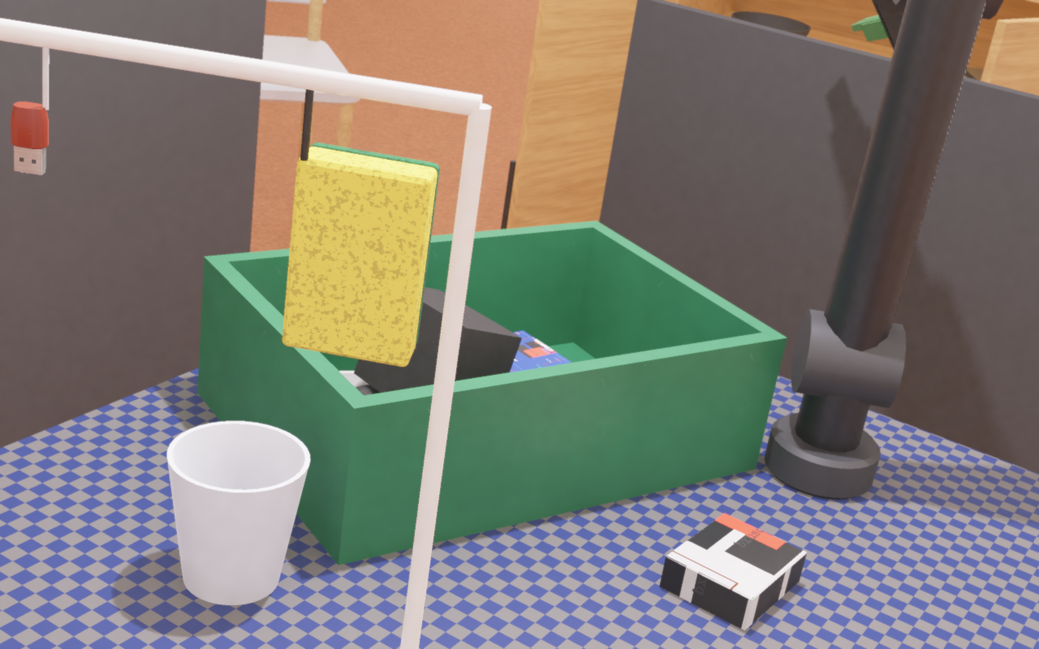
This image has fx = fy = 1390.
the sponge seen at 359,253 depth (from camera): 59 cm.
the box seen at 733,570 depth (from camera): 95 cm.
the cup seen at 231,522 depth (from camera): 84 cm.
the surface at 179,447 depth (from camera): 88 cm.
the plug seen at 29,137 depth (from camera): 58 cm.
